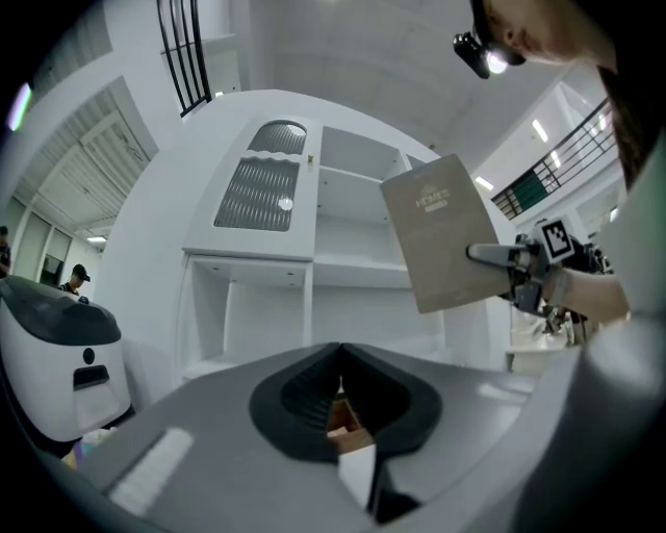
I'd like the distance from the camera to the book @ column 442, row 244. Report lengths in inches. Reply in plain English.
The z-distance from the camera to the book @ column 442, row 244 is 9.9 inches.
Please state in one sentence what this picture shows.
The picture shows a wide-angle view from a gripper-mounted camera in a white room, with a second gripper holding a flat, greyish-beige rectangular object in front of a white cabinet.
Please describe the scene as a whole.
The scene is a bright, mostly white interior with a large shelving cabinet, upper railings and ceiling lights, viewed through a fisheye lens. At the right, a person wearing a head-mounted light is partly visible beside a gripper that holds a flat, greyish-beige rectangular item. Dark gripper jaws occupy the lower centre, while a white and dark grey machine and people in dark caps or clothing appear at the left.
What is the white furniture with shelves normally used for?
It is normally used for storing or displaying items.
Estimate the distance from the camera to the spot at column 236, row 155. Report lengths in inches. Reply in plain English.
As far as I can tell, the spot at column 236, row 155 is 14.9 inches from the camera.
